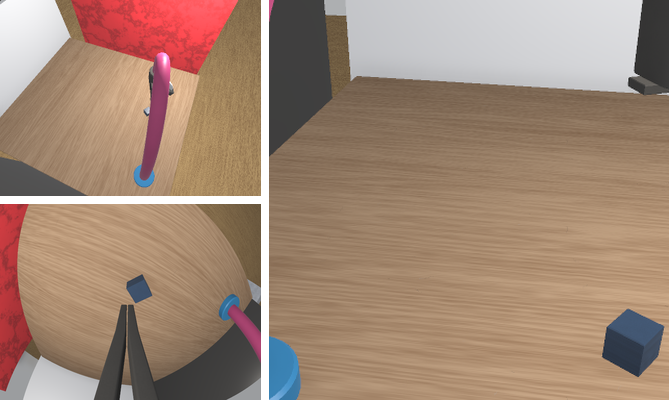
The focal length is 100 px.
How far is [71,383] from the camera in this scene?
43.8cm

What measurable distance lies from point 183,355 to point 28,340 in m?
0.983

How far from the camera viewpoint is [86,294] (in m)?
0.204

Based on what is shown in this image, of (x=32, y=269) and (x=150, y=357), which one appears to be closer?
(x=32, y=269)

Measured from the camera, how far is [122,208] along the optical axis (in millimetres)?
120

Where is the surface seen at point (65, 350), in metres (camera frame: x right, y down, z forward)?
(-0.279, 0.204, 0.339)

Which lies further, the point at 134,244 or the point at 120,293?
the point at 120,293

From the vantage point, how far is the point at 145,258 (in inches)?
6.57

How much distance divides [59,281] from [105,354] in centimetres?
28.7

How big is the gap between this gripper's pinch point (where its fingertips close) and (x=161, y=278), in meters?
0.127

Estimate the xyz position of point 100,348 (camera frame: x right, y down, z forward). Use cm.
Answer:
(-10.2, 15.6, 30.9)

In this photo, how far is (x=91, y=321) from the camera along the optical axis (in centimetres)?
24.5

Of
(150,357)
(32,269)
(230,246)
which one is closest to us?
(230,246)

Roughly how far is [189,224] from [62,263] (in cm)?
25.8

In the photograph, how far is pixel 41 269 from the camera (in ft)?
0.551

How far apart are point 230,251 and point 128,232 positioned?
246 mm

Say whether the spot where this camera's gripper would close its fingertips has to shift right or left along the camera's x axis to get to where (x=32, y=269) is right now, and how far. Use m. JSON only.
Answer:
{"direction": "left", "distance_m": 0.246}

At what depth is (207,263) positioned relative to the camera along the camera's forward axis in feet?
0.534

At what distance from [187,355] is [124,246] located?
1.532 ft

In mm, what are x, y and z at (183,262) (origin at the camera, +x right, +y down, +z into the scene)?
(101, -75, 167)

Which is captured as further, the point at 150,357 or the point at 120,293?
the point at 150,357

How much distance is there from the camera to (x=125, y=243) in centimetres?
15.4

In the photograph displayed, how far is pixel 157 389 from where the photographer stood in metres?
0.541

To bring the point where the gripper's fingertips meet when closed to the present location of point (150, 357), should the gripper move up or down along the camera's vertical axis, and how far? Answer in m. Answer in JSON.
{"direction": "down", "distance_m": 0.203}

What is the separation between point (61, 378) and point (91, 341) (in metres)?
0.512

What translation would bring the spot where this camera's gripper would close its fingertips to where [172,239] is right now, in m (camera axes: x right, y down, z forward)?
(0.077, -0.121, 0.055)

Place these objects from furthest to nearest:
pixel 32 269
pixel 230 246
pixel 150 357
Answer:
pixel 150 357, pixel 32 269, pixel 230 246
